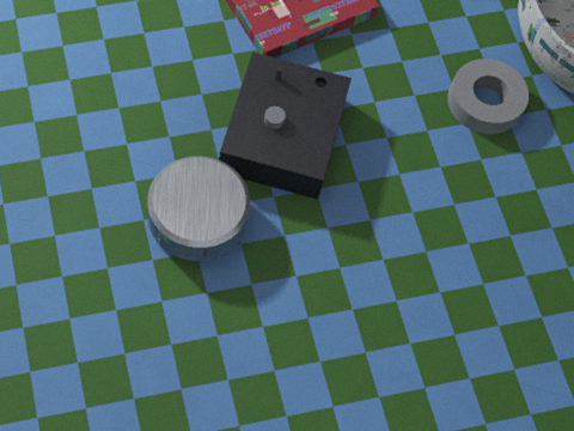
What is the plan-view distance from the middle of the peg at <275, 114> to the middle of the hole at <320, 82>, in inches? 2.3 in.
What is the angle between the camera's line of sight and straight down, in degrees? 28°.
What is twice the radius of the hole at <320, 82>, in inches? 0.4 in.
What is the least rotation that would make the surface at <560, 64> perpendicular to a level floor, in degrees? 6°.
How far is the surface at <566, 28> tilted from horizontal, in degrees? 0°.
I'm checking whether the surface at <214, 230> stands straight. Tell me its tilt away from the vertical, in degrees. 90°.
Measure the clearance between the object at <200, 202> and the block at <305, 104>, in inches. 0.2 in.
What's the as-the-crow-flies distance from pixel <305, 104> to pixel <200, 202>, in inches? 5.2 in.
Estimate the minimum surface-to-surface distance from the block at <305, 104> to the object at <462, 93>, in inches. 3.7 in.
